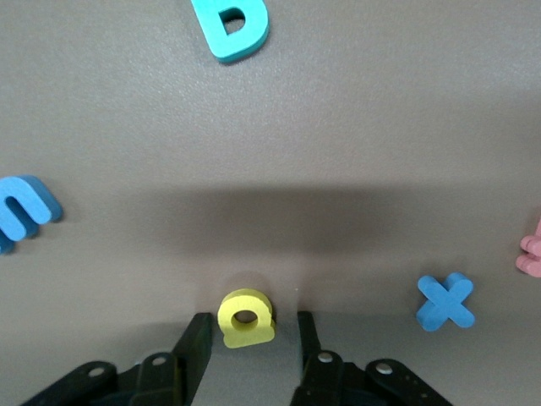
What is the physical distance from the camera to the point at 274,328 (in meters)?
0.15

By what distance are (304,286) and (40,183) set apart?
124mm

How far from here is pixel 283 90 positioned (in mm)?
134

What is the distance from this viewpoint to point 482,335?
6.19 inches

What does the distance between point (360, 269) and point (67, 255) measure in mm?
133

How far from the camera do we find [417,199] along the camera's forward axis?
144mm

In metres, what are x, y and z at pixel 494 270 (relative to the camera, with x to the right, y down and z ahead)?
(0.103, 0.029, 0.151)

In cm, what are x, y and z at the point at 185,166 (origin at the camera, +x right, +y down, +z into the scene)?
(-3.7, -1.7, 14.0)

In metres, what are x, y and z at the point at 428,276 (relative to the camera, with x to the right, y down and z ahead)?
(0.071, 0.032, 0.150)

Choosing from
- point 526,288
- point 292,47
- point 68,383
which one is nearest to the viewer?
point 68,383

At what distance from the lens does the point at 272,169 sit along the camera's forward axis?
14.1cm

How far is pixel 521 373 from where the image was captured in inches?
6.36

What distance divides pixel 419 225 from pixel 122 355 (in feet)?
0.50

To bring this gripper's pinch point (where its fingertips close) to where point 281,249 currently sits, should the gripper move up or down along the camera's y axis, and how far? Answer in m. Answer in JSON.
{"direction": "up", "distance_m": 0.043}

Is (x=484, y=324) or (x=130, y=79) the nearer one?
(x=130, y=79)

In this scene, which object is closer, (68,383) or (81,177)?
(68,383)

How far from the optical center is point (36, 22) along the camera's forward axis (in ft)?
0.42

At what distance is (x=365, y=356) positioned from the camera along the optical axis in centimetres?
16.0

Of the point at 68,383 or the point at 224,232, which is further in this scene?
the point at 224,232

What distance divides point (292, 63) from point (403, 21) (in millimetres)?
47

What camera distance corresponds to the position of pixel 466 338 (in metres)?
0.16

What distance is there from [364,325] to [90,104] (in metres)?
0.16

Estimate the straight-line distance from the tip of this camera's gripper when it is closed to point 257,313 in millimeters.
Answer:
21

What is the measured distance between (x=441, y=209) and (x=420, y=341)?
0.215ft

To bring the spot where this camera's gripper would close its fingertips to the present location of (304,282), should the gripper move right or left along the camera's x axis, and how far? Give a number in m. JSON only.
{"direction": "right", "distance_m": 0.025}

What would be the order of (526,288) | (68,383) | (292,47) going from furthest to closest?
(526,288) > (292,47) > (68,383)

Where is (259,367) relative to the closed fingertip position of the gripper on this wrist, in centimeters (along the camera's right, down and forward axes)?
(0.4, 1.6, -0.5)
